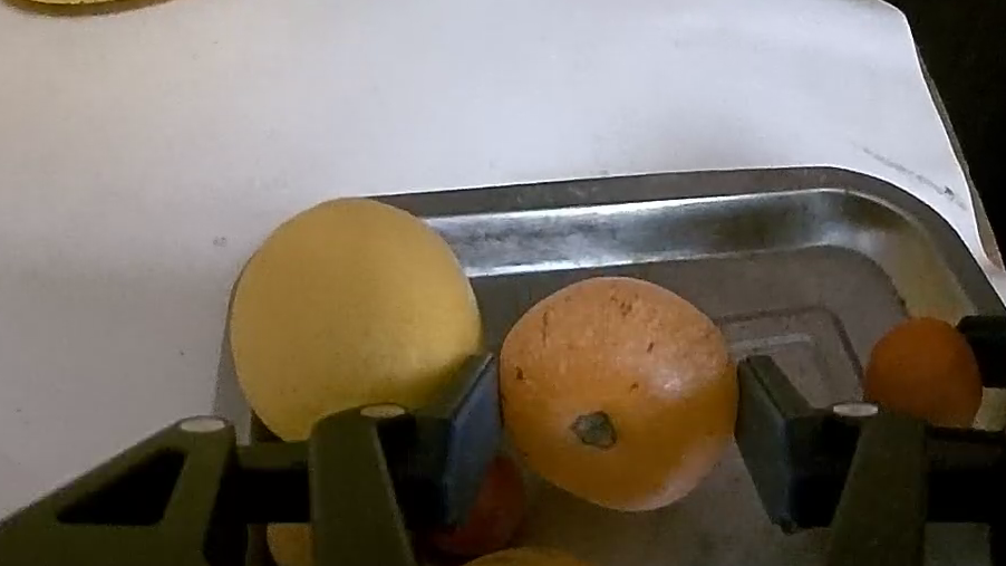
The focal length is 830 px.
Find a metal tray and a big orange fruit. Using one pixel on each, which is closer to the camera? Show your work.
Metal tray: pixel (805, 265), depth ≈ 24.0 cm
Big orange fruit: pixel (619, 395), depth ≈ 14.3 cm
Compare the depths: 14.3 < 24.0
Closer: big orange fruit
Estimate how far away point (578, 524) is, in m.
0.172
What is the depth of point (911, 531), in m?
0.071
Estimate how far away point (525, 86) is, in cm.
31.0
